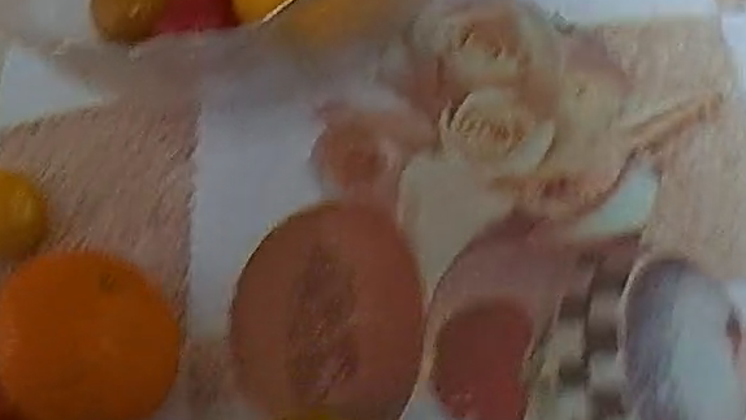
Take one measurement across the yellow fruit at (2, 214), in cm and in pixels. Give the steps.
Actual size ≈ 2.1 cm
Opposite edges: (2, 169), (2, 259)
Apparent size = 259 − 169 = 90 px
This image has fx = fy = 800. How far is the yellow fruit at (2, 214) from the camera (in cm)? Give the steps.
Distance = focal length × actual size ÷ apparent size = 800 × 2.1 ÷ 90 = 18.7 cm
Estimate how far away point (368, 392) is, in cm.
15.6
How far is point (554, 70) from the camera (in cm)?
16.7
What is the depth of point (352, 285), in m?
0.16
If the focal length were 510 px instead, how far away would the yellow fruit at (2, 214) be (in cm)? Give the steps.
Distance = focal length × actual size ÷ apparent size = 510 × 2.1 ÷ 90 = 11.9 cm
